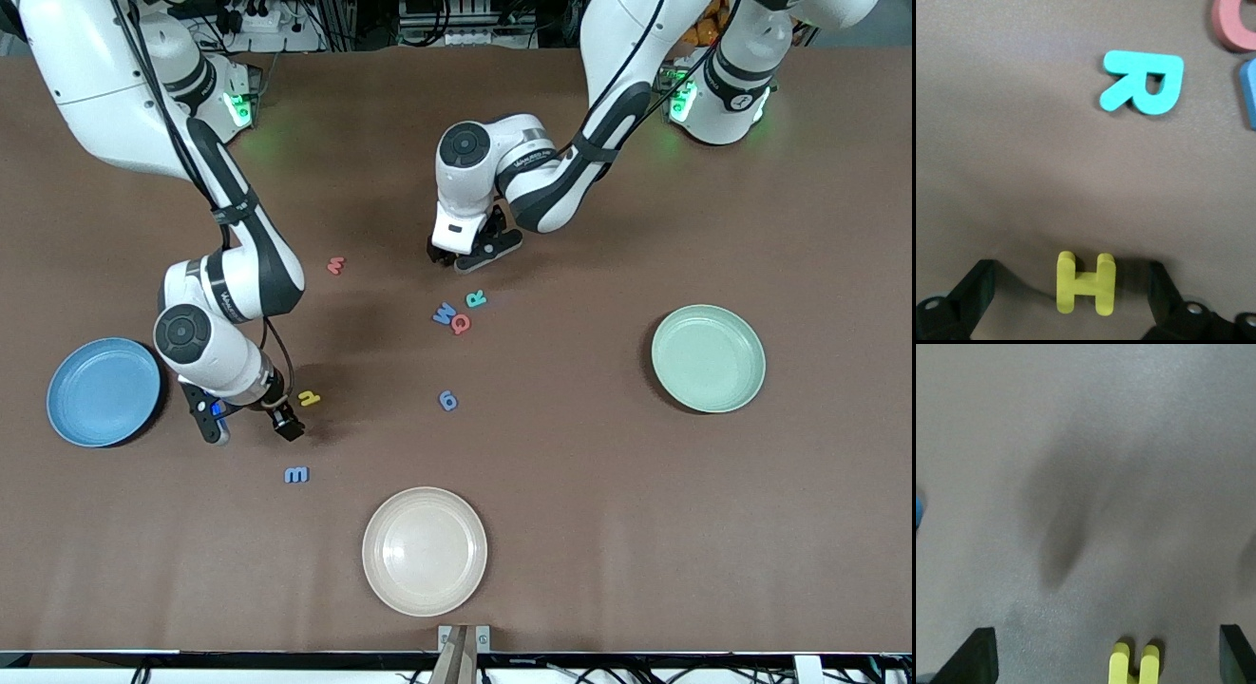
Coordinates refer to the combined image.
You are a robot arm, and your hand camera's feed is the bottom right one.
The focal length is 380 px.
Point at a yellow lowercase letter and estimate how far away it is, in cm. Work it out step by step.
Pixel: (1132, 679)
Edge pixels: (1108, 678), (1158, 682)
Span in pixels = √((1158 - 1108)² + (682 - 678)²) = 50 px
Real span ≈ 2.3 cm
Depth = focal length · real span / span in pixels = 380 · 2.3 / 50 = 17.5 cm
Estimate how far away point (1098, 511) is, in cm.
16.9
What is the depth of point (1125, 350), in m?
0.157
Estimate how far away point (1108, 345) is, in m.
0.157
